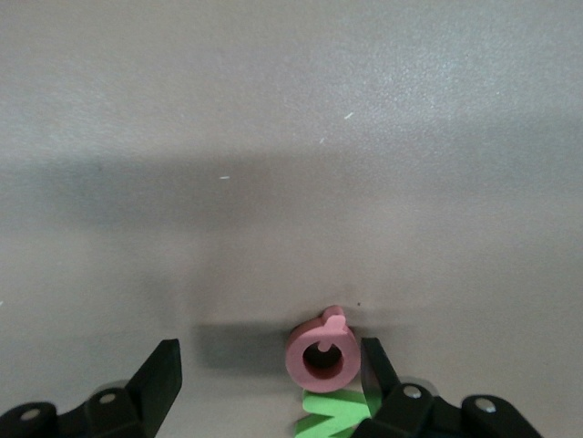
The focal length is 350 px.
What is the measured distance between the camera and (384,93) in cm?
13.8

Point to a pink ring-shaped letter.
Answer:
(322, 358)

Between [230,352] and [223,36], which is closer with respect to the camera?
[223,36]

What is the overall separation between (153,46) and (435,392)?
0.638ft

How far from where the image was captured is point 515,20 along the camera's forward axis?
132mm

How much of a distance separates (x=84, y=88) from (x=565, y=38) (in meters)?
0.187

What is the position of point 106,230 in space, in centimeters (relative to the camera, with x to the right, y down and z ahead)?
(-8.0, 0.4, 15.0)

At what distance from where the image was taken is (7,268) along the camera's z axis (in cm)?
15.3

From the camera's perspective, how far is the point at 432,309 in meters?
0.157

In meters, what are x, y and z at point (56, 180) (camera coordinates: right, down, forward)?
(-0.099, -0.017, 0.145)

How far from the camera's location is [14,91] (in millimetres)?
138

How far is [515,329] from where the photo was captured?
159 millimetres

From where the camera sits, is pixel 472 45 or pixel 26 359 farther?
pixel 26 359

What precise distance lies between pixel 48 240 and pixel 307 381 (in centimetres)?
12.8

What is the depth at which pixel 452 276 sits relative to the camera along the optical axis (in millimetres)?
154

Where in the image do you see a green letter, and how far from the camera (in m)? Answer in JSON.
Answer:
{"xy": [334, 416], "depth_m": 0.159}

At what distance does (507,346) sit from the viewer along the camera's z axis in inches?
6.32

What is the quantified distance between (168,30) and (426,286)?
0.149 meters

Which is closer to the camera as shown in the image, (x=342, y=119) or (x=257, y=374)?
(x=342, y=119)
